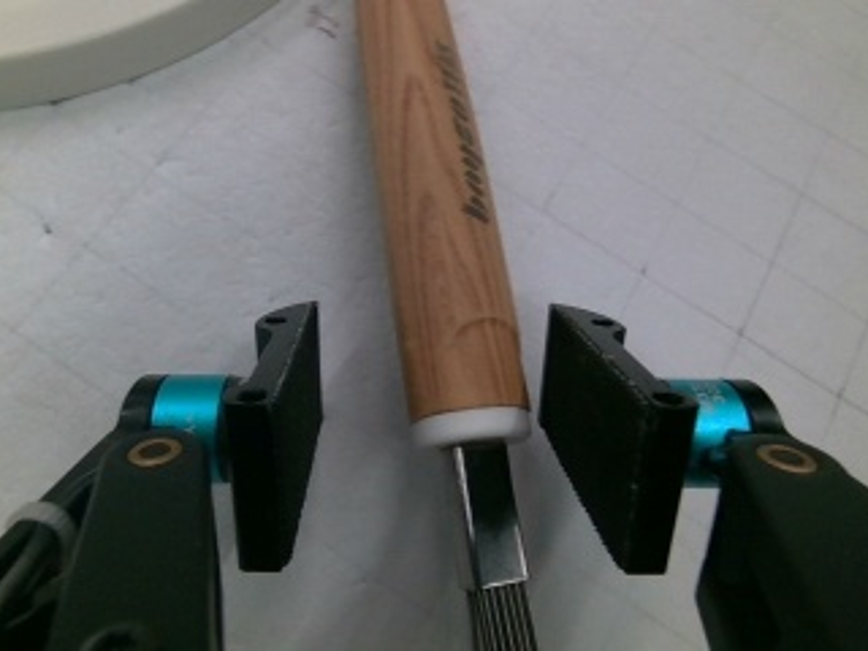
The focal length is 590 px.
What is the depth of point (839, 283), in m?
0.13
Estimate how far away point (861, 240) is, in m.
0.13
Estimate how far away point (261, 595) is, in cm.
9.9
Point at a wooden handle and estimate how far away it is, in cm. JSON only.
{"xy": [462, 372], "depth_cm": 8.9}
